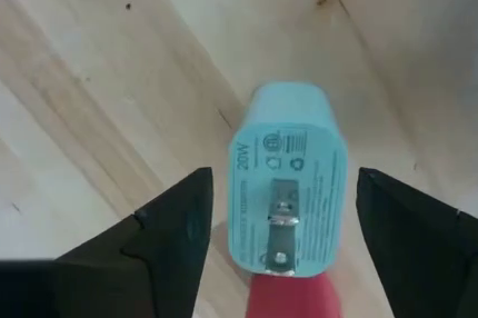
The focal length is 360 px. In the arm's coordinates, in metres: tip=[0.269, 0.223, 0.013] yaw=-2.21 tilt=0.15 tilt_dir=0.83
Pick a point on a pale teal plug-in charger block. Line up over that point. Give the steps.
Pale teal plug-in charger block: at (287, 148)
Spot straight below the gripper: (292, 184)
Gap right in the picture ≈ -0.001 m
Gap up in the picture ≈ 0.021 m
Picture right, in the arm's axes = (cos(yaw), sin(yaw)) = (cos(-2.21), sin(-2.21)) = (-0.597, -0.803)
Picture up, in the arm's axes = (-sin(yaw), cos(yaw)) = (0.803, -0.597)
Move = gap right × picture right + gap up × picture up = -0.001 × (-0.597, -0.803) + 0.021 × (0.803, -0.597) = (0.017, -0.012) m
New position = tip + move = (0.269, 0.223) + (0.017, -0.012) = (0.286, 0.211) m
Distance to move = √(0.017² + (-0.012)²) = 0.021 m
Lined up before moving (within 0.02 m)? 0.021 ≥ 0.02, so no
